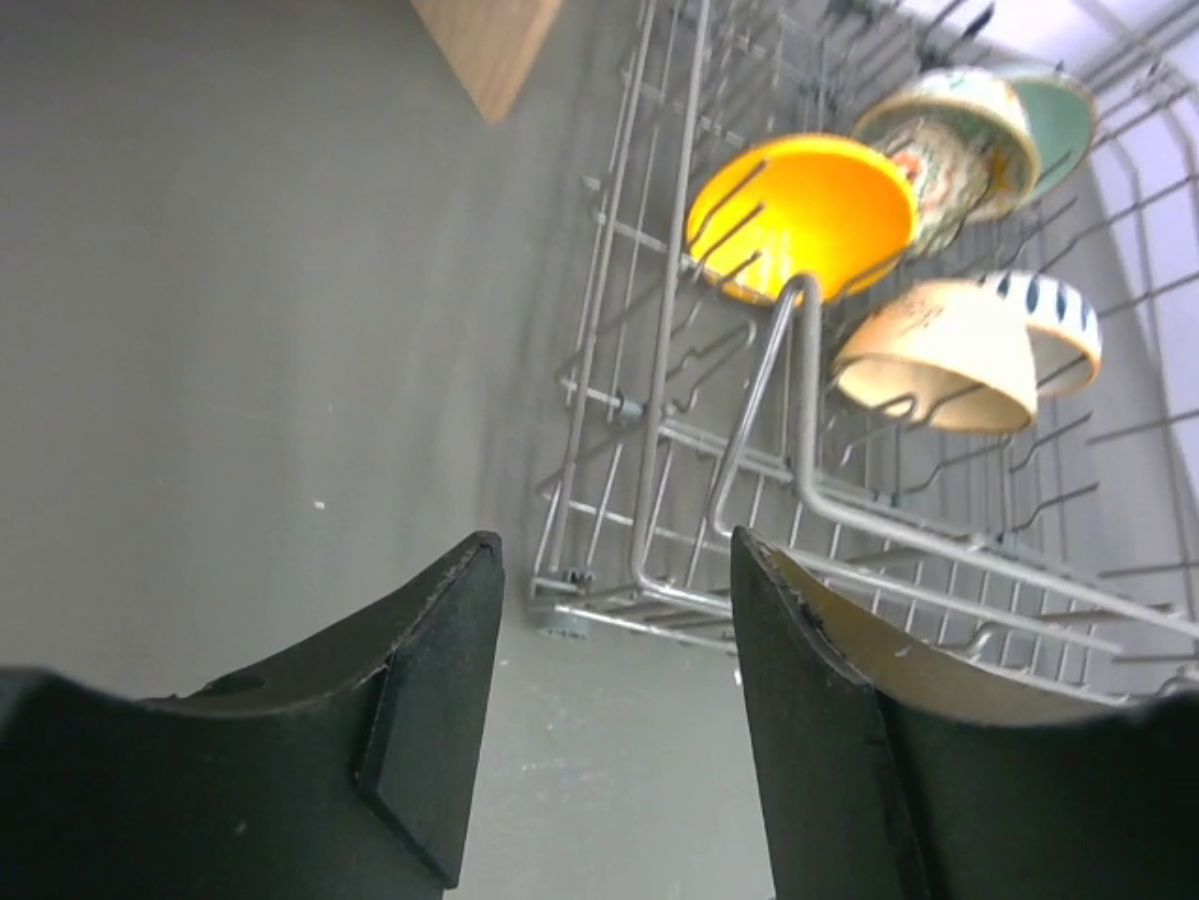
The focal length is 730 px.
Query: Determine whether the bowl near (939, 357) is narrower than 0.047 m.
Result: nope
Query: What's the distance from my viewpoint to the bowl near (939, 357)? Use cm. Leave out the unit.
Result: 38
